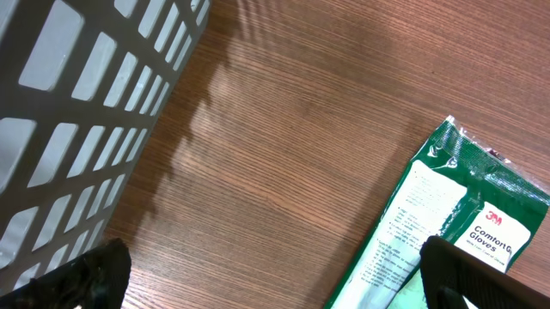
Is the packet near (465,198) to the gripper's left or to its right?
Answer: right
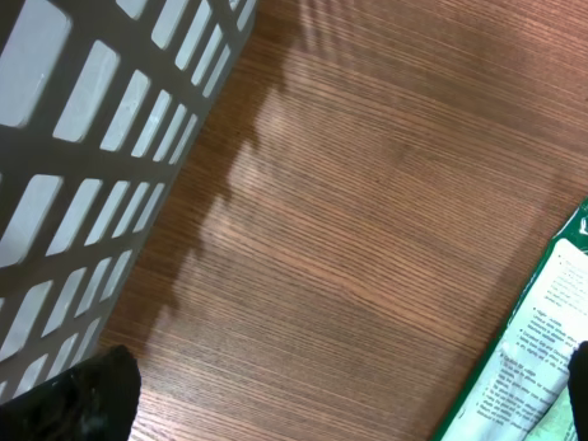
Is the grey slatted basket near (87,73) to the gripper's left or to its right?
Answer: left
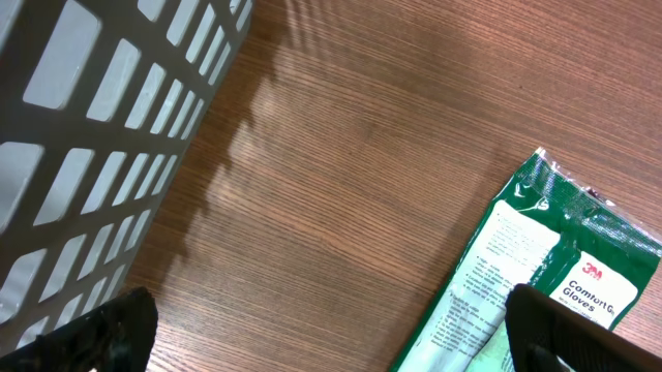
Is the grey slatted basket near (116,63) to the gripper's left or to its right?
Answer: left
